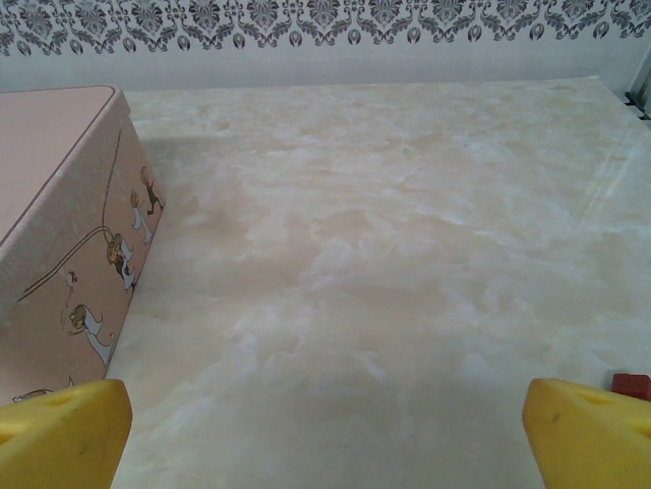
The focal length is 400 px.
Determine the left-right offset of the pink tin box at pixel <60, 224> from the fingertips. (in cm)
About 11.4 cm to the left, I think.

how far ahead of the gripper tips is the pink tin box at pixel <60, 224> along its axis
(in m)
Approximately 0.090 m.

